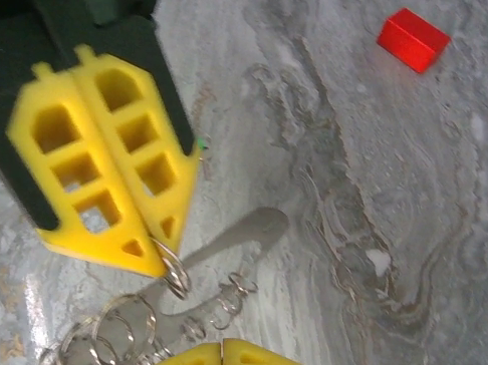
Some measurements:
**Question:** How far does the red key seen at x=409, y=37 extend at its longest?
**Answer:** It measures roughly 61 mm.

